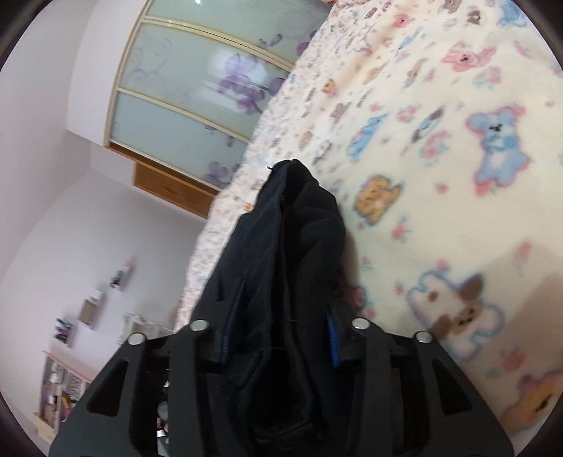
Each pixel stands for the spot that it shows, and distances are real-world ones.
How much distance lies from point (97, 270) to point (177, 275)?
1162 millimetres

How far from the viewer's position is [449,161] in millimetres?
75

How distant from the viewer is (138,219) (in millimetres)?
2826

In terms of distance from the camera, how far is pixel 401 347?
6.5 cm

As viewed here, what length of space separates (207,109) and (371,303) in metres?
2.26

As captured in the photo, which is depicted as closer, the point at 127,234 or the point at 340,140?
the point at 340,140

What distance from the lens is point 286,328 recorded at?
0.293 feet

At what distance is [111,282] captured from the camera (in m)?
2.03

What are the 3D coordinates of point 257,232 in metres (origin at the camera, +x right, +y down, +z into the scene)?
(-0.015, 0.002, 0.133)

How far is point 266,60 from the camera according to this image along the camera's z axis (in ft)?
4.93

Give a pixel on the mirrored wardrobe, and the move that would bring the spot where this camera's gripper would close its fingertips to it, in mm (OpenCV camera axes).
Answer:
(197, 98), offset (-822, -1319, 1613)

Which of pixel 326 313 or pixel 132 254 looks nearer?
pixel 326 313

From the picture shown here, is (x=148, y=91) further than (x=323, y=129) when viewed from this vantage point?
Yes

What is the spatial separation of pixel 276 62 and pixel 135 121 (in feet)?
5.45

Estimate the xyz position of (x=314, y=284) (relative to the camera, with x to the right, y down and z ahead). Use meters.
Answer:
(0.017, 0.027, 0.105)

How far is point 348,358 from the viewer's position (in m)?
0.06

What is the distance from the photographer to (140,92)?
1606mm

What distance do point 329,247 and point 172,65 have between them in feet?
7.75
